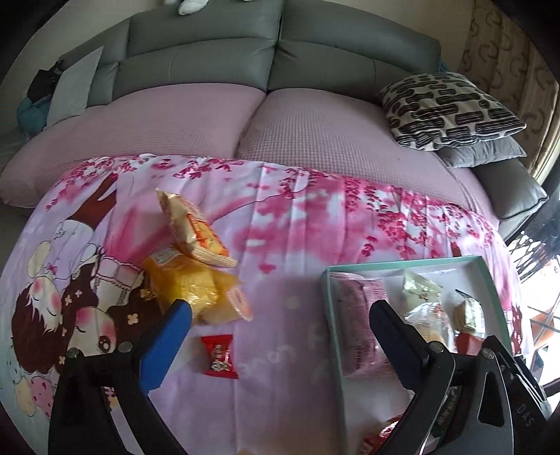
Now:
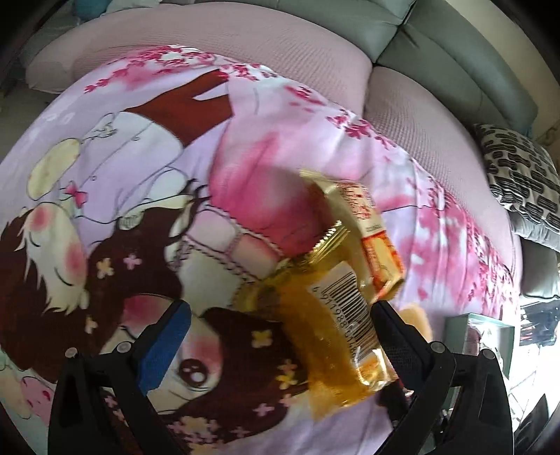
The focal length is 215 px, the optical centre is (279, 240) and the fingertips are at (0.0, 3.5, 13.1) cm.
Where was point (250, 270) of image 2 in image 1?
[125, 283]
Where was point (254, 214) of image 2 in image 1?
[126, 253]
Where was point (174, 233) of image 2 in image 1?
[93, 274]
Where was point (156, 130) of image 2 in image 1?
[82, 226]
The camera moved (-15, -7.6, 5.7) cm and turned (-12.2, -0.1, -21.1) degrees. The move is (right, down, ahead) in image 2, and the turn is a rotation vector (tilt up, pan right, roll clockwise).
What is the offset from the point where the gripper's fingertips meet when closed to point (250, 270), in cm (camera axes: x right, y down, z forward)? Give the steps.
Match in image 1: (125, 283)
Lens distortion: too large to triangulate
Depth ≈ 13.2 cm
Right of the camera = (x - centre x) · depth / focal length = (250 - 279) · 13.2 / 215 = -1.8 cm
Down from the camera = (y - centre y) · depth / focal length = (270 - 240) · 13.2 / 215 = 1.8 cm
Offset = (right, down, depth) - fingertips = (-1.8, 1.8, 13.2) - (0.0, 3.5, 13.1) = (-1.8, -1.7, 0.1) cm
Between the fingers? maybe
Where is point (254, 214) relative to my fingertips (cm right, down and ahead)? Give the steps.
Match in image 1: (126, 253)
Lens distortion: too large to triangulate
Depth ≈ 14.2 cm
Right of the camera = (x - centre x) · depth / focal length = (254 - 279) · 14.2 / 215 = -1.7 cm
Down from the camera = (y - centre y) · depth / focal length = (214 - 240) · 14.2 / 215 = -1.7 cm
Offset = (right, down, depth) - fingertips = (-1.7, -1.7, 14.2) - (0.0, 3.5, 13.1) = (-1.7, -5.2, 1.1) cm
Between the fingers? no
